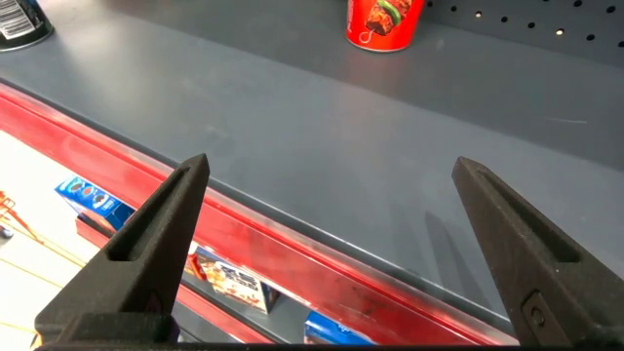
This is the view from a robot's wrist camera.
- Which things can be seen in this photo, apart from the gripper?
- Shelves, cylindrical containers, small boxes, perforated panel
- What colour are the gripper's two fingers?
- The gripper's fingers are black.
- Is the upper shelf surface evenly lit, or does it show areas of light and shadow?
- Areas of light and shadow
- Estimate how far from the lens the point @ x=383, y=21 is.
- 28.1 cm
